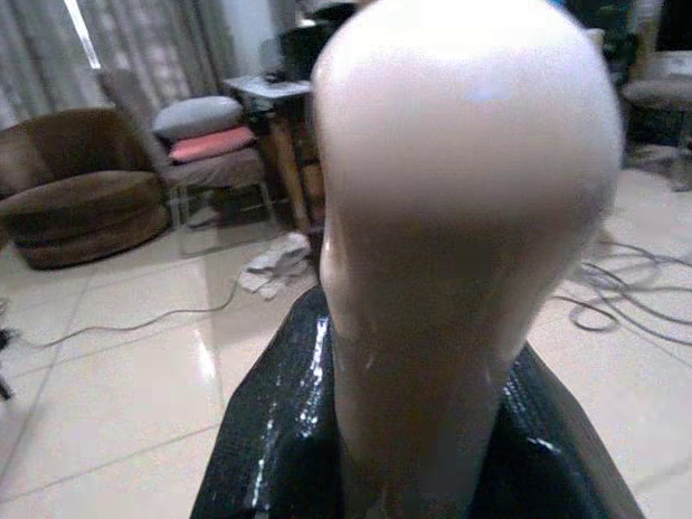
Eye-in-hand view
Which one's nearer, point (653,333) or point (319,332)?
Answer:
point (319,332)
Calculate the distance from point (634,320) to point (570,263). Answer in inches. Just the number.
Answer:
49.6
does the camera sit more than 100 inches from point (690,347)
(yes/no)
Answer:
No.
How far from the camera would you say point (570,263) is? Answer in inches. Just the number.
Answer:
2.6
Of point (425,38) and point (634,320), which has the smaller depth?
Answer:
point (425,38)
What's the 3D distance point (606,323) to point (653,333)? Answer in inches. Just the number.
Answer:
3.9
